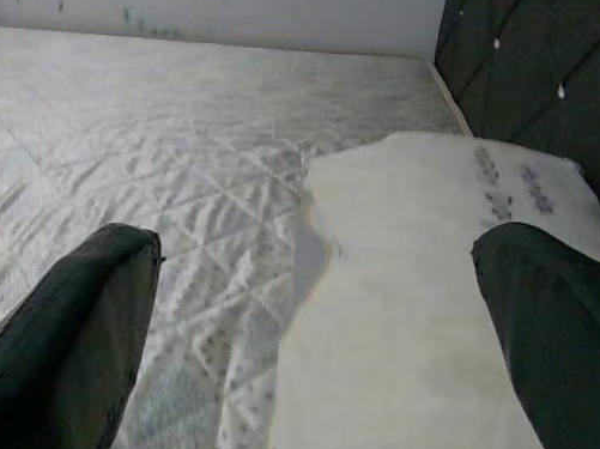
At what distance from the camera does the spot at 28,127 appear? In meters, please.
Approximately 0.813 m.
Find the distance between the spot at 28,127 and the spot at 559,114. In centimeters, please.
Approximately 81.7 cm.
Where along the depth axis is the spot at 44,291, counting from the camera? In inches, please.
Approximately 2.7 in.
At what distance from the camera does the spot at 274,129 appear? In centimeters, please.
Approximately 86.2 cm.
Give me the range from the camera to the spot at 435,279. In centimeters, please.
Approximately 34.5 cm.
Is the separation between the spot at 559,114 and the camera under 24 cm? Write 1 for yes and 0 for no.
0
